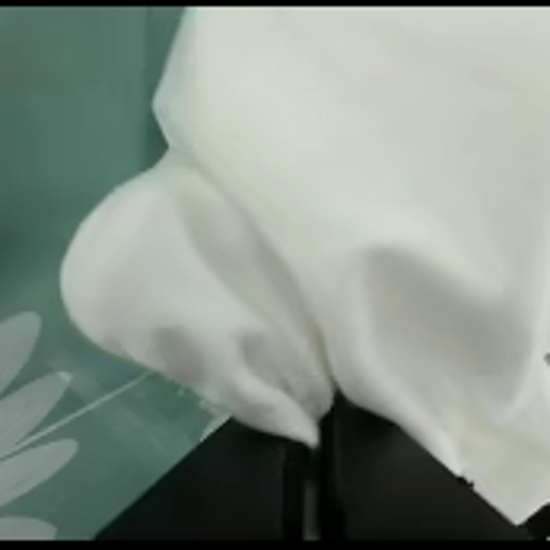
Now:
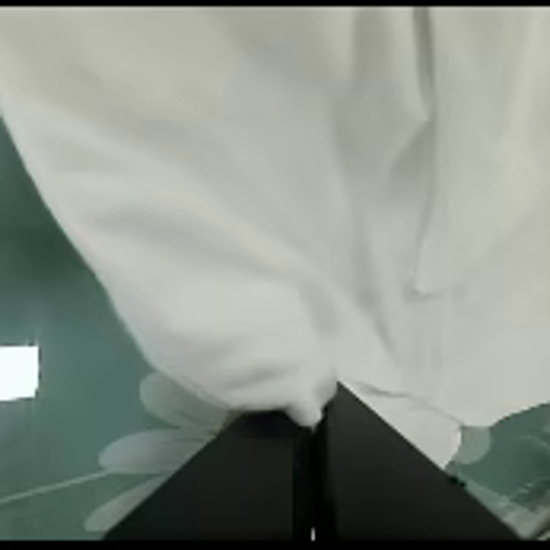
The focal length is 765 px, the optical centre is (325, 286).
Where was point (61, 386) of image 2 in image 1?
out of view
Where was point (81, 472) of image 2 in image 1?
out of view
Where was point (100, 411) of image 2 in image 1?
out of view
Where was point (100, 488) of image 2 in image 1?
out of view
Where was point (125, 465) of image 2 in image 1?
out of view
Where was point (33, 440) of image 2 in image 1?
out of view
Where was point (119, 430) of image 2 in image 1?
out of view
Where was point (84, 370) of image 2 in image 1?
out of view
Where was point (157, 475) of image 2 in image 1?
out of view
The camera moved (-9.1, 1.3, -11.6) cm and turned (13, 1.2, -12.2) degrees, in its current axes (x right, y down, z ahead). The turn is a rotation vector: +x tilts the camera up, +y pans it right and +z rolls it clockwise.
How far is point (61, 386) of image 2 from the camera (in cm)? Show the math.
In image 1: out of view, so can't triangulate
Estimated depth ≈ 17.5 cm
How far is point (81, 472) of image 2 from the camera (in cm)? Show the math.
In image 1: out of view, so can't triangulate
Estimated depth ≈ 19.1 cm
